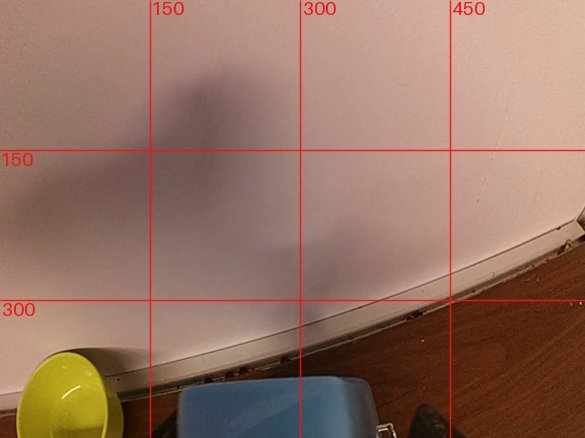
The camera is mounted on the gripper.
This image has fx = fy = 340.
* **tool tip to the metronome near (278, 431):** 3.3 cm
